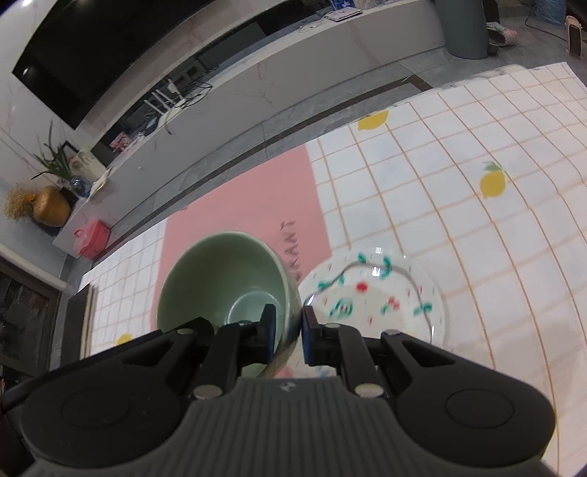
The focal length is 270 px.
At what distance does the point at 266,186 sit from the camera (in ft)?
1.286

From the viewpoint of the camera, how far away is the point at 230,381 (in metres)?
0.062

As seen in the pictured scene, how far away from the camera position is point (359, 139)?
0.350m

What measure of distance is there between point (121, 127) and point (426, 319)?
6.287ft

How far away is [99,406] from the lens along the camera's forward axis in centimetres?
4.2

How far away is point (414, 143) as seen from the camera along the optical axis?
0.996 feet

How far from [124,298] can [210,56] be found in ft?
4.584

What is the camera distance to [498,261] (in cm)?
19.8

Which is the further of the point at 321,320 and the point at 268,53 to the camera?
the point at 268,53

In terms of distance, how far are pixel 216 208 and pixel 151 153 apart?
4.064 ft

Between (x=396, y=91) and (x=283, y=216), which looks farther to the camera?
(x=396, y=91)

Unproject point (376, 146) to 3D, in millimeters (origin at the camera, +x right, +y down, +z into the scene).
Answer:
(114, -132, 330)

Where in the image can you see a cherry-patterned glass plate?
(378,297)

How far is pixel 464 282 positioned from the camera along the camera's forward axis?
0.208m

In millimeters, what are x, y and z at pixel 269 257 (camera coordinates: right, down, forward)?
(-10, 5, 143)

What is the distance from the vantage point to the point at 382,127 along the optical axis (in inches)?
13.35

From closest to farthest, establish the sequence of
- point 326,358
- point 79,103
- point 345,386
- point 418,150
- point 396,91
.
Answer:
1. point 345,386
2. point 326,358
3. point 418,150
4. point 396,91
5. point 79,103

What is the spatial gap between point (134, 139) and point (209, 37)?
2.589 feet
